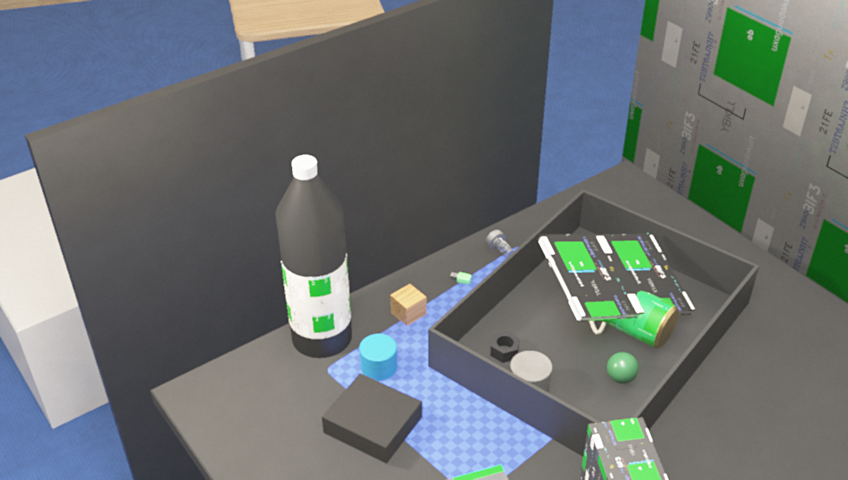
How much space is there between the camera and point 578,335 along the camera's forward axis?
145.3cm

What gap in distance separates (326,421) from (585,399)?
352 mm

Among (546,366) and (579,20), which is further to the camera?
(579,20)

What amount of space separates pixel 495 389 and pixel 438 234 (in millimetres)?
675

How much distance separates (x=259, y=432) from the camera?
1325mm

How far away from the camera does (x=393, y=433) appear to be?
50.36 inches

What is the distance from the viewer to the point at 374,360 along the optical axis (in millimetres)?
1365

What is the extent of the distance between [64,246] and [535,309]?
27.55 inches

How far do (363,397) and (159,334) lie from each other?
501 millimetres

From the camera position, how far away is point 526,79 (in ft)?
6.194

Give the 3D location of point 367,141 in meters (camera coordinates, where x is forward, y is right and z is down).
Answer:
(1.723, -0.097, -0.170)

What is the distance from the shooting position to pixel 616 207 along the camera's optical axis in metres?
1.570

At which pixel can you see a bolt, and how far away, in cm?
(498, 242), 158.7 cm

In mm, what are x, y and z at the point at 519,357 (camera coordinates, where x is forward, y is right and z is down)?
(1364, 130, 160)

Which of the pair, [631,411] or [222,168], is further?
[222,168]

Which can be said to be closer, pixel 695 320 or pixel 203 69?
pixel 695 320

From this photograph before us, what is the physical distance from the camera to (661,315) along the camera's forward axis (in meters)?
1.388

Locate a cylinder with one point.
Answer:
(378, 357)

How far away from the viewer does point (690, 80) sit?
1590mm
